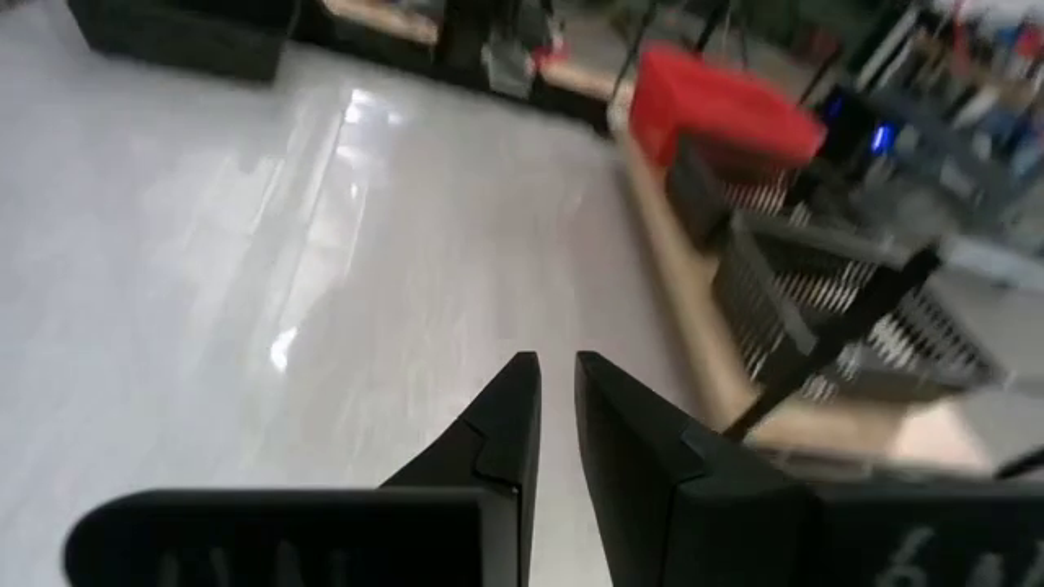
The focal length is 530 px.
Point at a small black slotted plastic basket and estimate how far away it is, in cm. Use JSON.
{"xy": [803, 194], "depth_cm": 46.8}
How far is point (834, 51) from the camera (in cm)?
394.2
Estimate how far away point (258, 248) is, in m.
0.319
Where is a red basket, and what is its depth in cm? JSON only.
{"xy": [756, 132], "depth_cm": 43.5}
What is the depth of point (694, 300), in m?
0.358
